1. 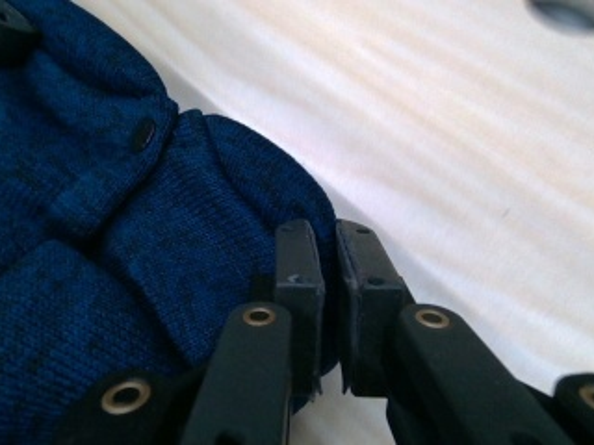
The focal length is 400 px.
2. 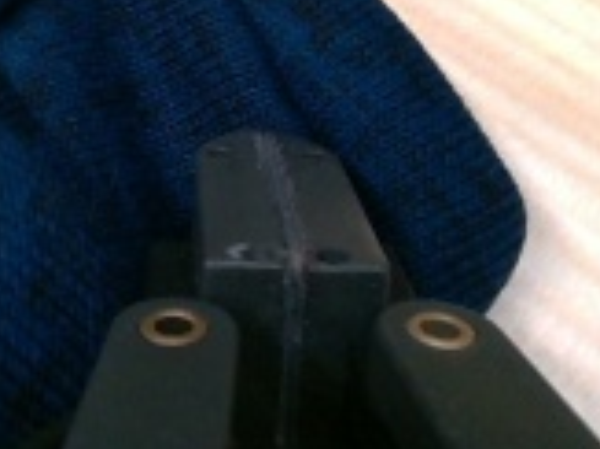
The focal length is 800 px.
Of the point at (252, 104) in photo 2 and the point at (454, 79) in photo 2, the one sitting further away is the point at (454, 79) in photo 2.
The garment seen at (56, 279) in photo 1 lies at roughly 9 centimetres from the camera.
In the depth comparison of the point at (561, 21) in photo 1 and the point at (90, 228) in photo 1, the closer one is the point at (90, 228) in photo 1.
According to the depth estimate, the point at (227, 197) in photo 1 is 10 centimetres from the camera.
